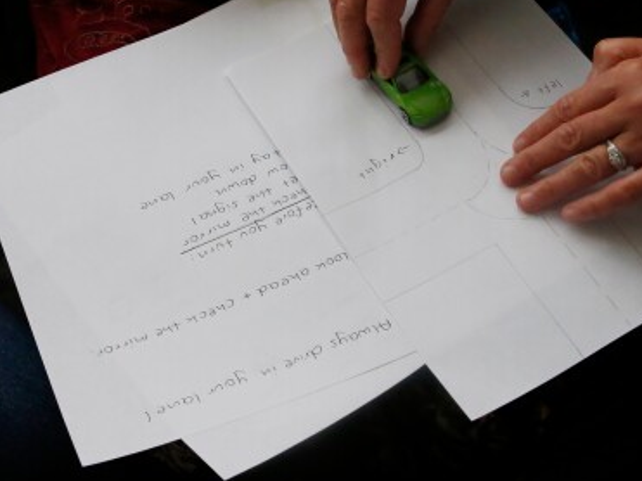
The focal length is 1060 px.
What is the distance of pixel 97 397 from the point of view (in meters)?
0.66

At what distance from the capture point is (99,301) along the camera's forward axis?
693 mm

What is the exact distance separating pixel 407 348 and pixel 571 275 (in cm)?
11

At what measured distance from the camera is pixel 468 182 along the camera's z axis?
2.34 ft

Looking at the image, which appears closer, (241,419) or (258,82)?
(241,419)

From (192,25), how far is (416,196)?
236 mm

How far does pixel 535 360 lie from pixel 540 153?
13 cm

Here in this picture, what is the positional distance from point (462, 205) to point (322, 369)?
14cm

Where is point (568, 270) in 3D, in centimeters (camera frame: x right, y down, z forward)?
(15, 2, 68)

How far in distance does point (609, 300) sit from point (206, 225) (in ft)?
0.86

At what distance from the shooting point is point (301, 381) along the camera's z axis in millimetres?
658

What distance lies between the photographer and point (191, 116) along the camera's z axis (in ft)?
2.51

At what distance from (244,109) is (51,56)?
0.23 m

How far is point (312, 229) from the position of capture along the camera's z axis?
71 centimetres

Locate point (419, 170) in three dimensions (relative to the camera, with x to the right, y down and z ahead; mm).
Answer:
(66, -47, 722)

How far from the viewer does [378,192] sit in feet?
2.35

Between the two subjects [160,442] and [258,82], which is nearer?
[160,442]

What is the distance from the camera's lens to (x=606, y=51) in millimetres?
707

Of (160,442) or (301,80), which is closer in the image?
(160,442)

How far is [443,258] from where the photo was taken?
2.26ft

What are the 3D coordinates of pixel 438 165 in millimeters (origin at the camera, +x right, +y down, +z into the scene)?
(79, -51, 723)
